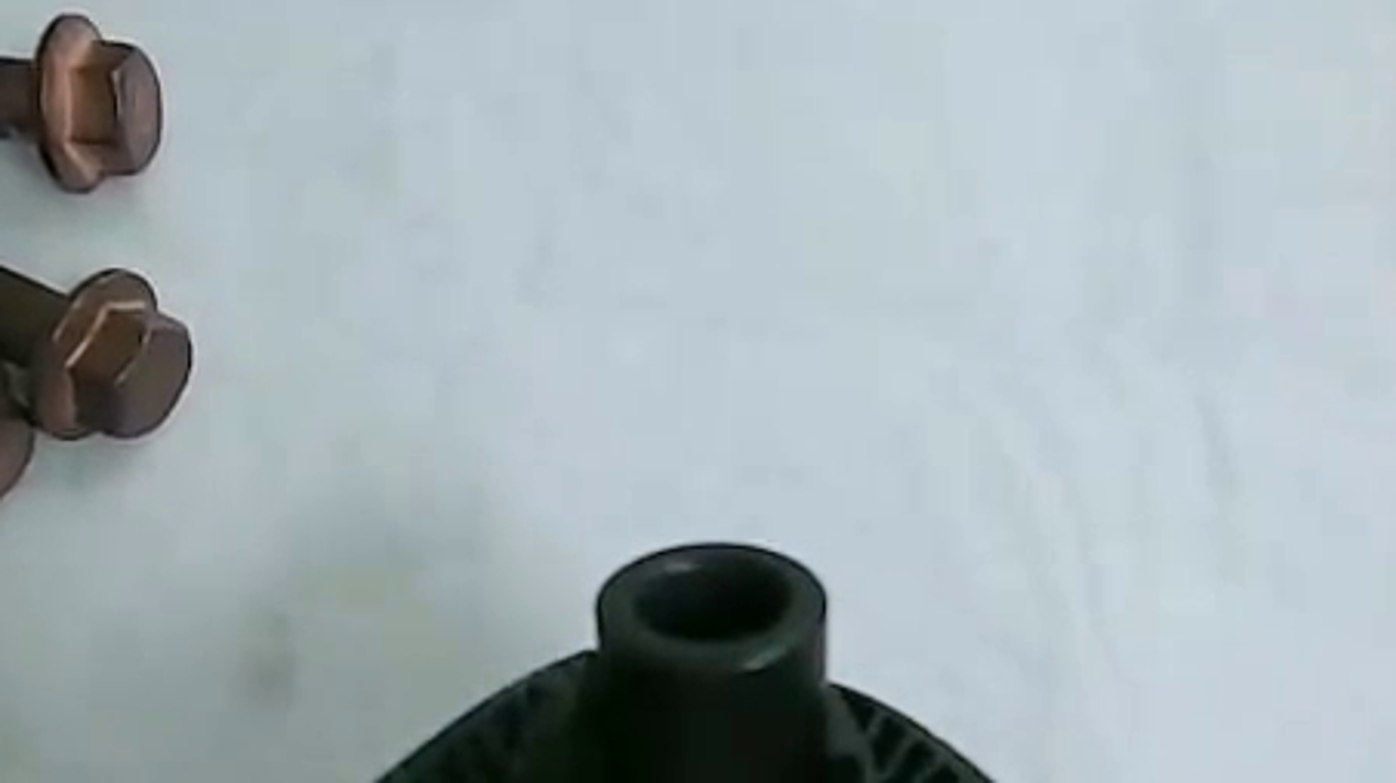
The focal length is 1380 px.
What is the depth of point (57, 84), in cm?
16.3
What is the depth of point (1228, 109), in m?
0.210
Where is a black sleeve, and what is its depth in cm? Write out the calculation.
Position in the image: (716, 762)
Opposite edges: (602, 772), (836, 772)
Apparent size = 836 - 602 = 234 px
Physical size ~ 2.1 cm
Depth = focal length * physical size / apparent size = 1380 * 2.1 / 234 = 12.4 cm
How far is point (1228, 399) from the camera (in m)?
0.195
